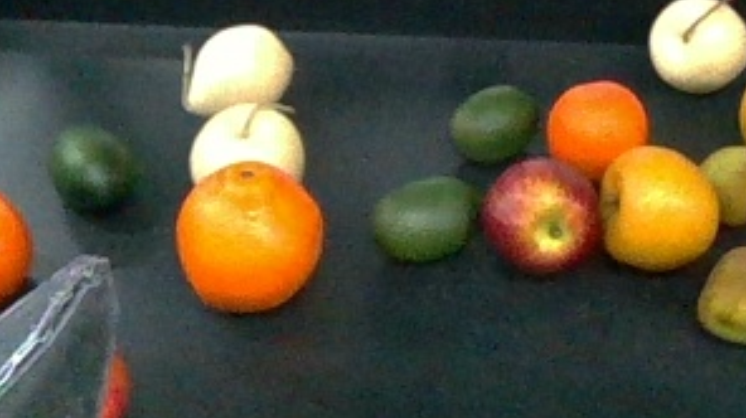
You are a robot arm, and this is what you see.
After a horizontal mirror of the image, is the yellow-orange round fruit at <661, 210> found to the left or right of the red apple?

left

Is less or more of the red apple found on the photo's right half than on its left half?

more

